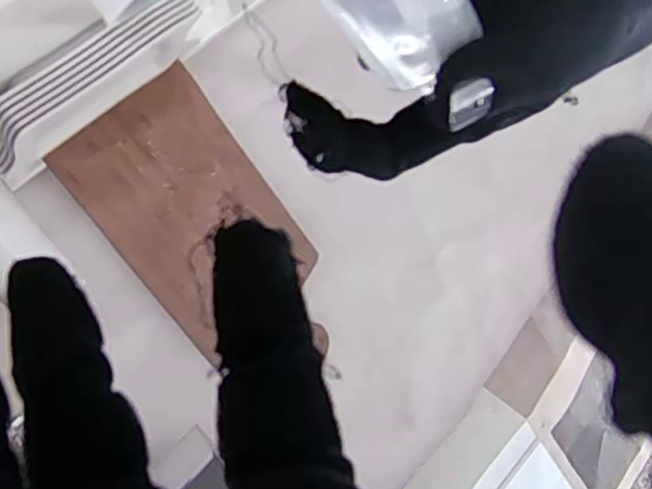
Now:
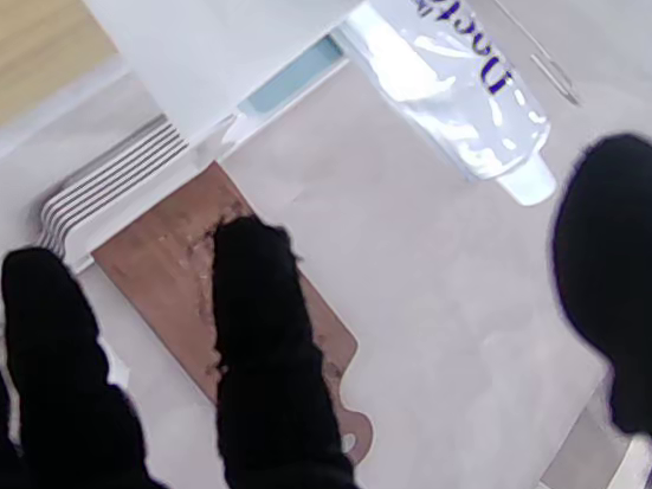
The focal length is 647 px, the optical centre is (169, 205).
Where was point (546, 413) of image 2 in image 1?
[488, 323]
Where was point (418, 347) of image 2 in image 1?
[369, 260]
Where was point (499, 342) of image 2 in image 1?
[447, 255]
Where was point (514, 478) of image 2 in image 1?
[455, 384]
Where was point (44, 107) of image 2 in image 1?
out of view
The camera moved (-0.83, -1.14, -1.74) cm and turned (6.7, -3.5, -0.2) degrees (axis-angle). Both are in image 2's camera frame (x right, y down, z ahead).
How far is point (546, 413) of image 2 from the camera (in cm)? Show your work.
Match in image 1: (488, 323)
Lens distortion: small
With the camera's turn undone = (488, 323) rotated by (-6.7, 3.5, 0.2) degrees = (549, 410)
Parallax in x = 549 - 546 = 3 px, too small to triangulate
Depth: about 70.6 cm
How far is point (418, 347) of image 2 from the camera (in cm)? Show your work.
Match in image 1: (369, 260)
Lens distortion: small
With the camera's turn undone = (369, 260) rotated by (-6.7, 3.5, 0.2) degrees = (417, 340)
Parallax in y = 340 - 347 = -7 px, too small to triangulate
Depth: about 68.0 cm
